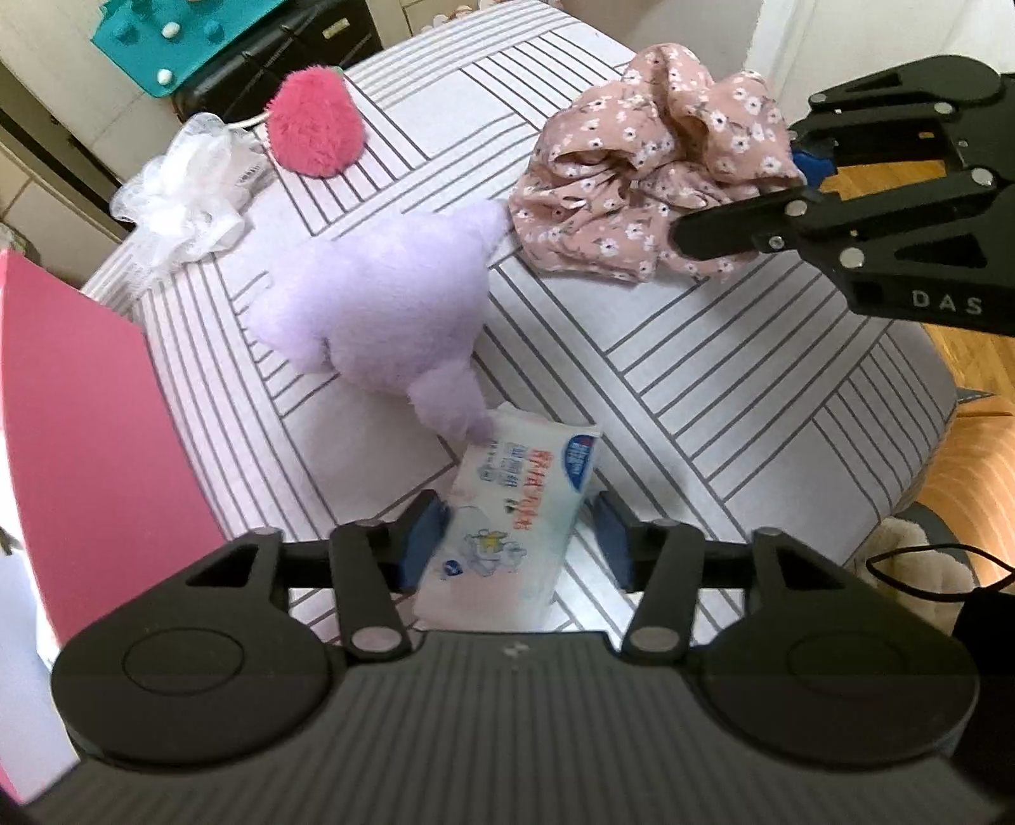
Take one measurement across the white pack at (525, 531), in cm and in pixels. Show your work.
True size ≈ 4.0 cm
Opposite edges: (452, 508), (566, 544)
Apparent size = √((566 − 452)² + (544 − 508)²) = 120 px
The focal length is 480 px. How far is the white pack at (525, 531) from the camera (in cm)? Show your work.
Distance from the camera = focal length × true size / apparent size = 480 × 4.0 / 120 = 16.0 cm
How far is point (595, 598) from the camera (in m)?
0.16
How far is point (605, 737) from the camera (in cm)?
4.0
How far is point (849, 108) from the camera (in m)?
0.12
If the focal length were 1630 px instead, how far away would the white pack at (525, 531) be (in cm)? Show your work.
Distance from the camera = focal length × true size / apparent size = 1630 × 4.0 / 120 = 54.3 cm
